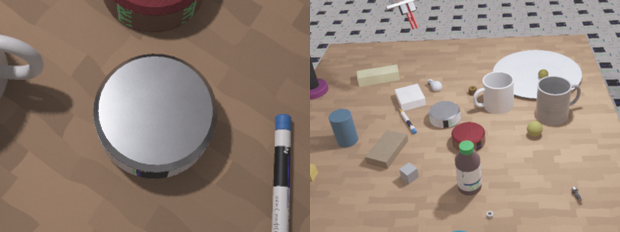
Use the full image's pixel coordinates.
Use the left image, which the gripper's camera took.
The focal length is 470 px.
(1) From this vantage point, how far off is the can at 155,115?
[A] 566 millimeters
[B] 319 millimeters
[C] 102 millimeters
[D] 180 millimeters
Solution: B
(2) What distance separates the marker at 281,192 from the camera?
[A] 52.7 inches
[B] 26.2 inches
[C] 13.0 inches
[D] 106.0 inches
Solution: C
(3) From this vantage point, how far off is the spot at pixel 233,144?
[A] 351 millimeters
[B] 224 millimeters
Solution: A
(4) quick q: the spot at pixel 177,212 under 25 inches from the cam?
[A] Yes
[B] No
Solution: A
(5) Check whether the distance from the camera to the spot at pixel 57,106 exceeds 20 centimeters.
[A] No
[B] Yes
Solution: B
